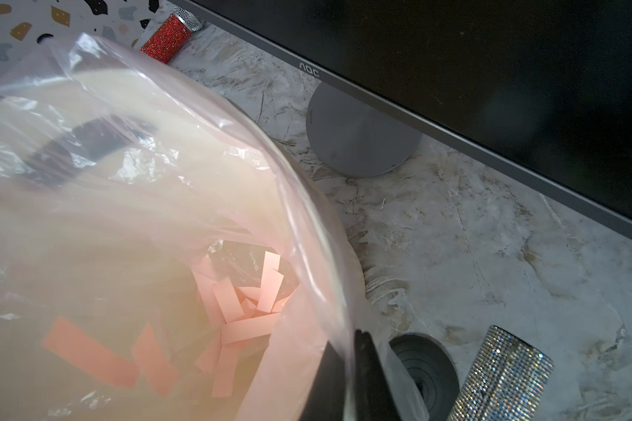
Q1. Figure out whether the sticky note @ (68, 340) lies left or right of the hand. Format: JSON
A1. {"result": "left"}

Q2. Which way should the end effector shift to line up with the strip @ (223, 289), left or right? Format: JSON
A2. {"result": "left"}

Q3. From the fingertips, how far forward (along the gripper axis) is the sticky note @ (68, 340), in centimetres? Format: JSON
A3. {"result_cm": 6.1}

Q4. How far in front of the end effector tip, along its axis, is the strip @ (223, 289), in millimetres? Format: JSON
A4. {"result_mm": 164}

